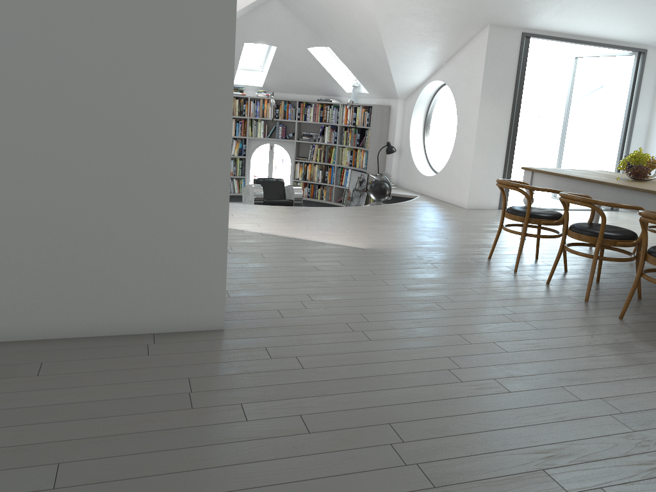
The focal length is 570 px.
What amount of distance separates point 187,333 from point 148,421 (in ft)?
2.79

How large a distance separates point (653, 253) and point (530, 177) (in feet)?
6.41

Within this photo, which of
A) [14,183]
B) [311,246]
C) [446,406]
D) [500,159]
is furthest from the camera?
[500,159]

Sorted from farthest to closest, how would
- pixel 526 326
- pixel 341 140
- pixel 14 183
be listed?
pixel 341 140 → pixel 526 326 → pixel 14 183

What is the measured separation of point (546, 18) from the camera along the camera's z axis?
738 cm

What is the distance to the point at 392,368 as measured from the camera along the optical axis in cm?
273

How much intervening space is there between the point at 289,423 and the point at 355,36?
6.98m

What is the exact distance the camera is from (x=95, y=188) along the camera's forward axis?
106 inches

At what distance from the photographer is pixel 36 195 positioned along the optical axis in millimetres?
2616

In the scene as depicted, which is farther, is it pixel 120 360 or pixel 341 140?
pixel 341 140

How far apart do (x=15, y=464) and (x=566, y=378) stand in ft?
7.74

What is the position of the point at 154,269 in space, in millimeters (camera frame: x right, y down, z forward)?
(-877, 204, 2862)

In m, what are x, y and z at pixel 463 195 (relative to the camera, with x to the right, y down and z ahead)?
(1.91, -0.47, 7.99)

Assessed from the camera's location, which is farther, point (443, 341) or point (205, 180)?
point (443, 341)

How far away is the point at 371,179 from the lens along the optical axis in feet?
33.1

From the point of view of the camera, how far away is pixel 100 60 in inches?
102

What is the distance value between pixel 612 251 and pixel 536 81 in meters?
18.2

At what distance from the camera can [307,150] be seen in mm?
11361

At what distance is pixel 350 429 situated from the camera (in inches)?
85.7

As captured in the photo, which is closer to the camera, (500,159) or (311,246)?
(311,246)

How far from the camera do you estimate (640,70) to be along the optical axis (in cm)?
836

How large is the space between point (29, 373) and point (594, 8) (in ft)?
24.6

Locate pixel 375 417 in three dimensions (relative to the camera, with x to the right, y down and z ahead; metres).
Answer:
(0.19, 0.76, 2.28)
